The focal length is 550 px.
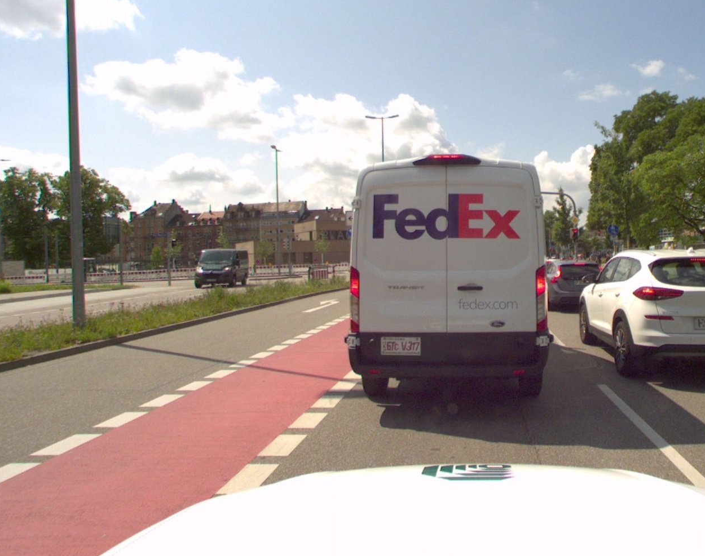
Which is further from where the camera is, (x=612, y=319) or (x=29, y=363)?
(x=29, y=363)

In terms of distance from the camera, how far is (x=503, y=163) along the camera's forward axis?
17.1 ft

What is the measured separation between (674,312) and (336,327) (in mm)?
7993

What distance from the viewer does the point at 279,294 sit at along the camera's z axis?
21630mm

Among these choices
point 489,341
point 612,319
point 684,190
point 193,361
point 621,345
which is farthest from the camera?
point 684,190

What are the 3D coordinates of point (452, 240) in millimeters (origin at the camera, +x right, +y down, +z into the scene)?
(998, -361, 5198)

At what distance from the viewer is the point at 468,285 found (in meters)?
5.17

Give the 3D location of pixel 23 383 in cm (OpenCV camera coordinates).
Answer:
(-403, 131, 799)

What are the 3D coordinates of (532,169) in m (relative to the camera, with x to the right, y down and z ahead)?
(1.80, -1.06, 5.15)

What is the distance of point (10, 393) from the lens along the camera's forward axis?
24.2ft

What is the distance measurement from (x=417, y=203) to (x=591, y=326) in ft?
16.3

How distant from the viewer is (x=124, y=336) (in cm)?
1145

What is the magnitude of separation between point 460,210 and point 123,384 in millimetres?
4845

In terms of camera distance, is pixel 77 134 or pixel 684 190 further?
pixel 684 190

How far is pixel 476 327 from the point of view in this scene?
5137mm

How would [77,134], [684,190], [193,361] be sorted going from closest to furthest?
1. [193,361]
2. [77,134]
3. [684,190]

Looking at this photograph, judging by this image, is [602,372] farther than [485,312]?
Yes

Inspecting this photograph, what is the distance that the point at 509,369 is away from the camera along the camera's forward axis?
4.95m

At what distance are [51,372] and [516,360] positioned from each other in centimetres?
665

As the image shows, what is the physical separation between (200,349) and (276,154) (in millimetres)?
47363

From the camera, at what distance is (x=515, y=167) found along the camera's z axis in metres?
5.19

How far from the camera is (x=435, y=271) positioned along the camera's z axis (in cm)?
527

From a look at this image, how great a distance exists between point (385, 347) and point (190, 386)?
124 inches
